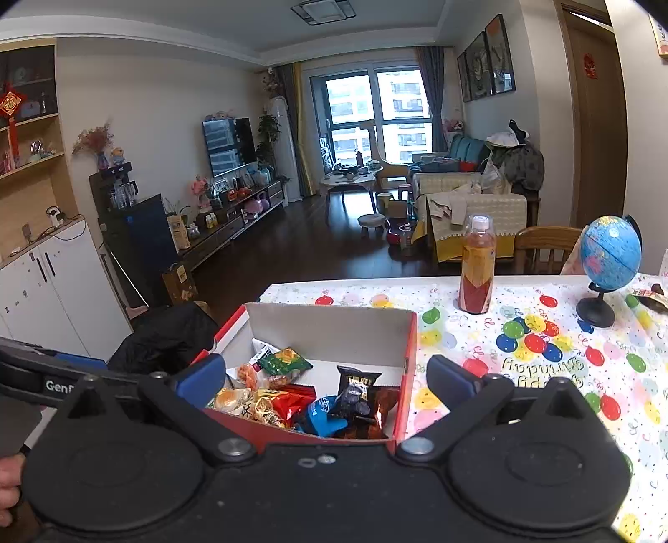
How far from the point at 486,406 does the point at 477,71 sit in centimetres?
381.4

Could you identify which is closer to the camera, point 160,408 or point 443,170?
point 160,408

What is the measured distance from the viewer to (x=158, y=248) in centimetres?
219.1

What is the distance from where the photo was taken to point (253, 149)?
13.764ft

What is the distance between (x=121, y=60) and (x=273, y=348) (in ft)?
9.799

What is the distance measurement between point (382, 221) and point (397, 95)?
2764mm

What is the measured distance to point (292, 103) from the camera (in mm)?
4390

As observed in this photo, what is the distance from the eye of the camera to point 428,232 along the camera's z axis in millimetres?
2122

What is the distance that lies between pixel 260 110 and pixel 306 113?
0.753 metres

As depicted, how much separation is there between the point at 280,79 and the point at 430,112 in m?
2.451

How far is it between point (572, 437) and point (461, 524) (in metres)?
0.036

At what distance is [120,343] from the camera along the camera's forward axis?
70.07 inches

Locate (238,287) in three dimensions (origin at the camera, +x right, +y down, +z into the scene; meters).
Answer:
(-0.738, 0.025, 2.496)

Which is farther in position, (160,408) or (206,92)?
(206,92)

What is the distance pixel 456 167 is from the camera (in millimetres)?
2690

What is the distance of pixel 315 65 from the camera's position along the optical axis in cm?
424.2

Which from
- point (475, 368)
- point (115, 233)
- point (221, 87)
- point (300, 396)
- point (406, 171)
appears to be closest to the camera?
point (300, 396)

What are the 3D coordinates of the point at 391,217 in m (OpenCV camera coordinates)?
(0.662, -0.702, 3.167)

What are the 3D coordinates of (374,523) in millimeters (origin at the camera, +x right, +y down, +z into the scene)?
(7, 38, 38)

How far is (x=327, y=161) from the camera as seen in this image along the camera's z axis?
16.324 feet

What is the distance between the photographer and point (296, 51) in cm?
369.6

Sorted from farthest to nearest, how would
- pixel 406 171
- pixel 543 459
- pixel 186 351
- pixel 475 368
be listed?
pixel 406 171 > pixel 186 351 > pixel 475 368 > pixel 543 459

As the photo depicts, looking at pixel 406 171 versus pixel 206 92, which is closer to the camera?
pixel 206 92
